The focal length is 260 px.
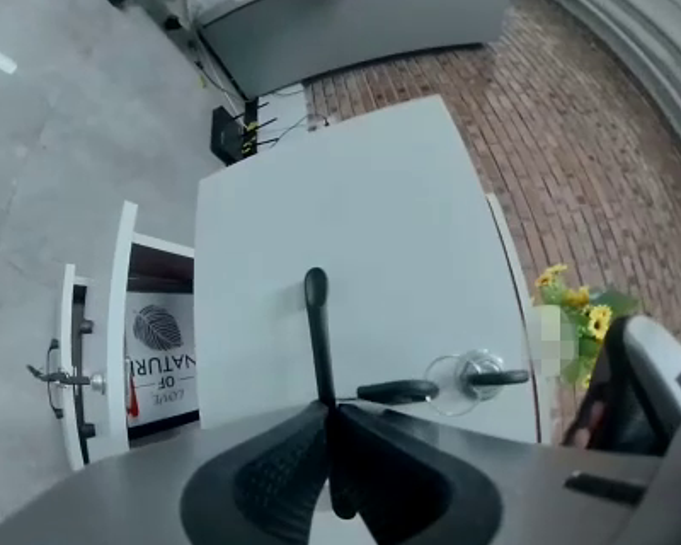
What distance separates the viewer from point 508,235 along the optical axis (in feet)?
0.986

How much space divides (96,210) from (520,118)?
1.587 meters

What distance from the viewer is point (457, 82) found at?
3.566 ft

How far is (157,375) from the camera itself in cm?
28.0

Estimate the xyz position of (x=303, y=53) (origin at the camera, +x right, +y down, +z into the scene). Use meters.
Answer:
(-0.173, -1.114, 1.075)

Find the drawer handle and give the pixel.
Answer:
[60, 378]

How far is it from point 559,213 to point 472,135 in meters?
0.489

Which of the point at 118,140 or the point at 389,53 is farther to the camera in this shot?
the point at 389,53

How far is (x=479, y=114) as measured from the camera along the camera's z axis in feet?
3.330

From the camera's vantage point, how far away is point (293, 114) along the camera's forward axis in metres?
1.221

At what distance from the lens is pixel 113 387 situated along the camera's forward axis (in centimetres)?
14.0

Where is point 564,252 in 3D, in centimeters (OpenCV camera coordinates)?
(84.0, -7.8, 80.0)

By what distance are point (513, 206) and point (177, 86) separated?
1354 millimetres

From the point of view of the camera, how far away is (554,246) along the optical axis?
81.6cm

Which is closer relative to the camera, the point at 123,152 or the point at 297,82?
the point at 123,152

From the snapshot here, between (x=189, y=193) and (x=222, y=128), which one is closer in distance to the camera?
(x=189, y=193)

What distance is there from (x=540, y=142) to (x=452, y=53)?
28.94 inches

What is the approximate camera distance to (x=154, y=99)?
2.050ft
